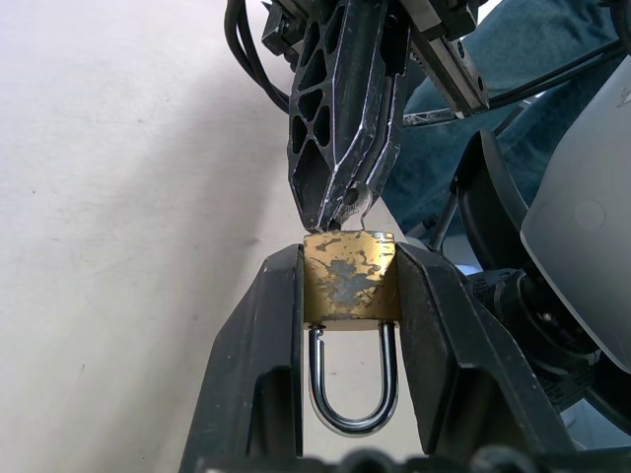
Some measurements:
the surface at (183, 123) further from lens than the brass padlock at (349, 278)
yes
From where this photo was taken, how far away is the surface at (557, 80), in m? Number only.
0.244
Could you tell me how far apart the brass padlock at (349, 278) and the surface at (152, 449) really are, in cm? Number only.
10.5
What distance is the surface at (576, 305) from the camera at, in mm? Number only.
223
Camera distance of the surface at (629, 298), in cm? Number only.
20.1
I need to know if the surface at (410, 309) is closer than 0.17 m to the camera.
yes
